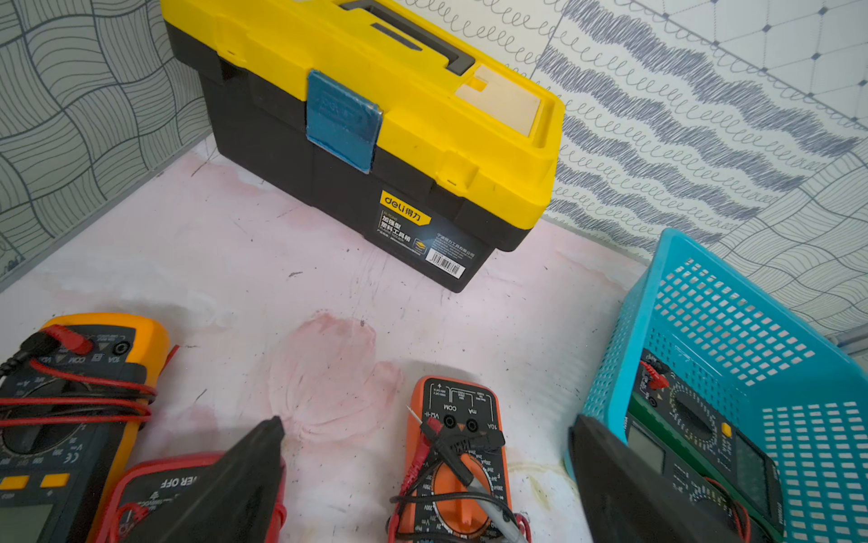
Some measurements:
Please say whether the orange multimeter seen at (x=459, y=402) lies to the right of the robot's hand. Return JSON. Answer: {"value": true}
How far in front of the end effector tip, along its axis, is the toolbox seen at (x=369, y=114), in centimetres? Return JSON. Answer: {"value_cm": 19.8}
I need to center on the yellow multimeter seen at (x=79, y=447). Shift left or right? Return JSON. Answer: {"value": "left"}
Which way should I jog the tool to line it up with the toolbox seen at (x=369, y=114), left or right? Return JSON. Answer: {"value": "left"}
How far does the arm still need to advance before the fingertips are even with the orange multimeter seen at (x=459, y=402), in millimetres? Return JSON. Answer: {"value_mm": 114}
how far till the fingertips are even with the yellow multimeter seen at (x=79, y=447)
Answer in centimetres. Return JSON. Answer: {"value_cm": 4.2}
